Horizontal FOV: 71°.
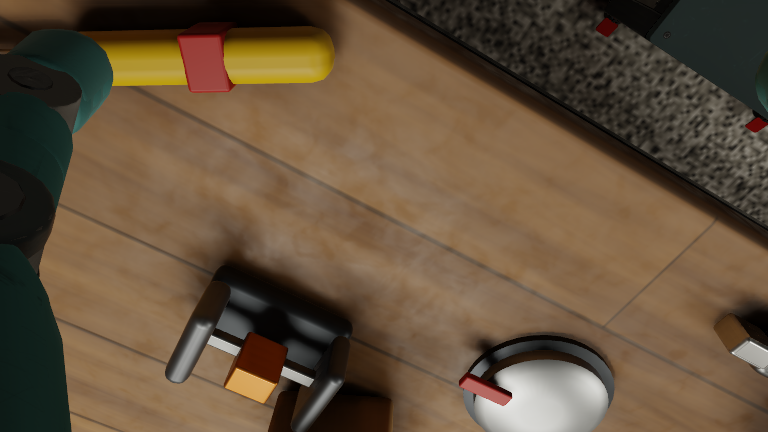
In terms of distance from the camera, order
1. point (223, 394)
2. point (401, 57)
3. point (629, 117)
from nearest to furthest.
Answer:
1. point (401, 57)
2. point (223, 394)
3. point (629, 117)

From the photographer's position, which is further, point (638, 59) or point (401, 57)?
point (638, 59)

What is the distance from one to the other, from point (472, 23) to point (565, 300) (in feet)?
2.579

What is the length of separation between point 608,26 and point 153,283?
95.8 centimetres

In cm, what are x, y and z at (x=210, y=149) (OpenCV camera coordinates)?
(-14.1, -5.4, 43.9)

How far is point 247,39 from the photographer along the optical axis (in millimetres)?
357

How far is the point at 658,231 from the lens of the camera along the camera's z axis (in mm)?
450

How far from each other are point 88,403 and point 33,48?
0.606 metres

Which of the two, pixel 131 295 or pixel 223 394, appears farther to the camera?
pixel 223 394

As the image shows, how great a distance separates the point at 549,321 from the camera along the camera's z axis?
50.7cm

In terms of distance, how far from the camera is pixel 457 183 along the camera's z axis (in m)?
0.439

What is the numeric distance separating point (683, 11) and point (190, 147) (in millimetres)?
749

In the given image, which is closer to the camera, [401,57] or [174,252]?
[401,57]

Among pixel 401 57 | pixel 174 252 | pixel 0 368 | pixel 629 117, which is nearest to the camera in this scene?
pixel 0 368

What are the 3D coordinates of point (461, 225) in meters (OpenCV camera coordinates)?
(0.066, 0.008, 0.459)

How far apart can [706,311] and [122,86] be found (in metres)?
0.533

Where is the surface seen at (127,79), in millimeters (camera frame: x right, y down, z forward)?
(-178, -94, 373)

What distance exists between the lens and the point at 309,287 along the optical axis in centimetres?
50.5

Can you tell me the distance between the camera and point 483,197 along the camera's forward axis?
444 mm

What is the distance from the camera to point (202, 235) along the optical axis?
19.01 inches

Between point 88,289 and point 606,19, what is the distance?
0.998 m

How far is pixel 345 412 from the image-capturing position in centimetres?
55.1

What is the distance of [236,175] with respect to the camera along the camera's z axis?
1.474 ft
